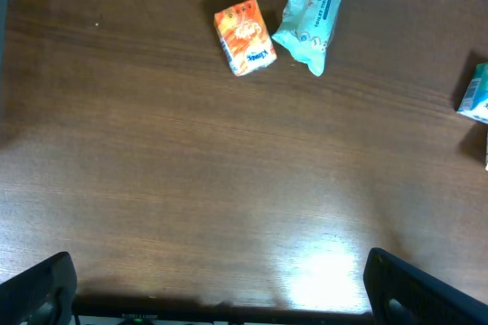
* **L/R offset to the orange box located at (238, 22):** right by 0.7 in
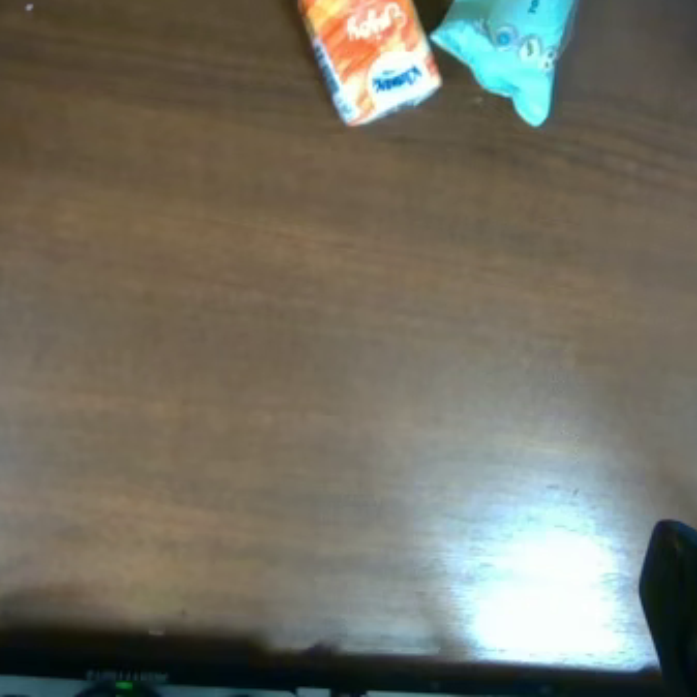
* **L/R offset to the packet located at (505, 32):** right by 3.8 in
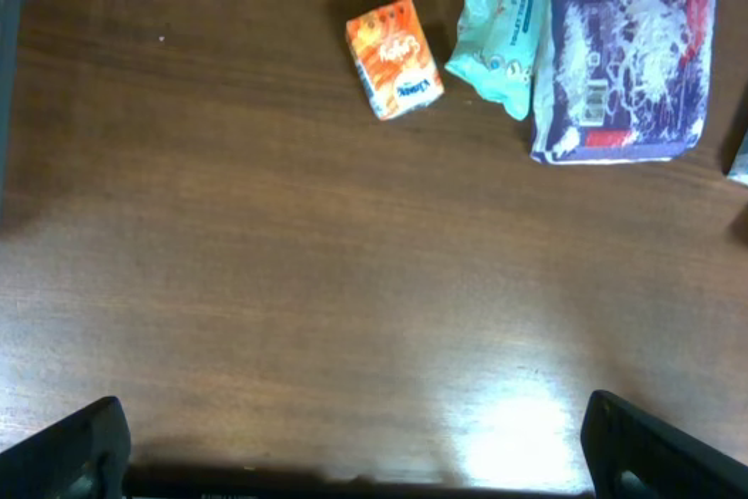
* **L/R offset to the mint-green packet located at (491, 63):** right by 3.9 in
